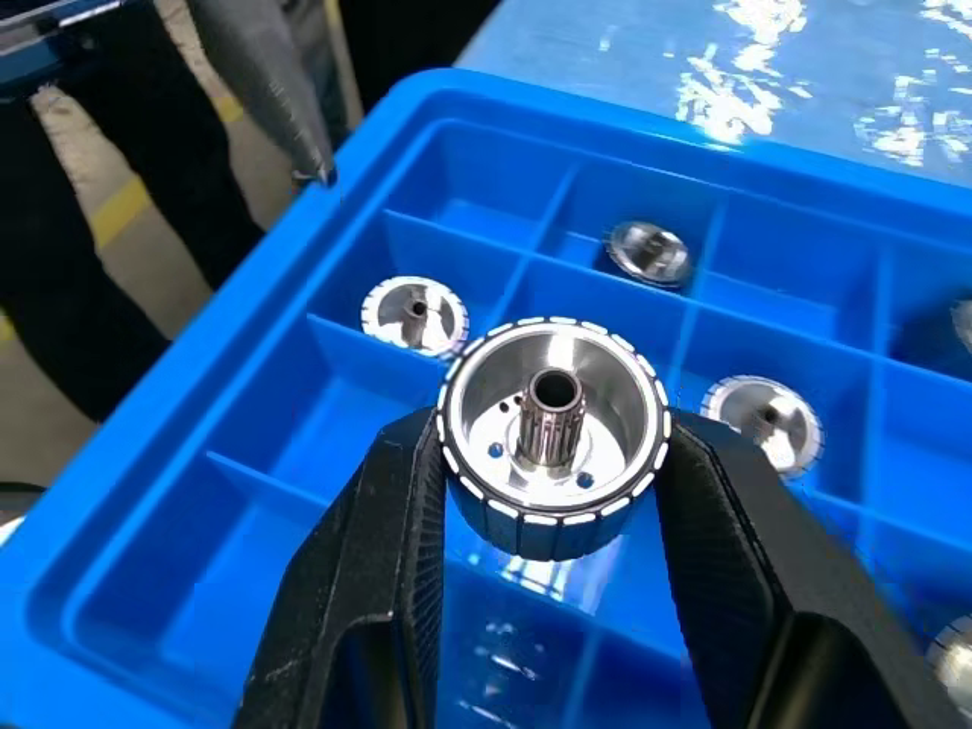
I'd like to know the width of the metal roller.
around 1.3 inches

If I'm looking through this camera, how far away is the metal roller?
around 3.4 inches

